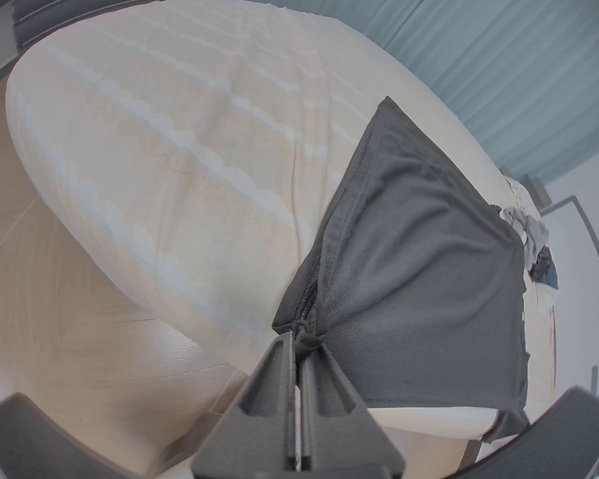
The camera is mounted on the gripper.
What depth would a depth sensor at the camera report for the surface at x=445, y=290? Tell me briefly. From the lens, the surface at x=445, y=290 is about 7.3 inches away.
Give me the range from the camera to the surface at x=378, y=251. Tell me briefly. The surface at x=378, y=251 is at a depth of 6.2 inches.
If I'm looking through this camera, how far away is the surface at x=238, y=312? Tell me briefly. The range from the camera to the surface at x=238, y=312 is 4.5 inches.
